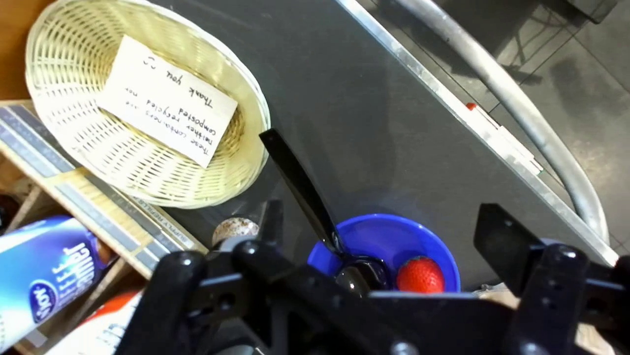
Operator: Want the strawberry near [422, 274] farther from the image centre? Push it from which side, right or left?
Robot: Left.
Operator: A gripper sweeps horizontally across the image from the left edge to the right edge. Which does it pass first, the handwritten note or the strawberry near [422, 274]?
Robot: The handwritten note.
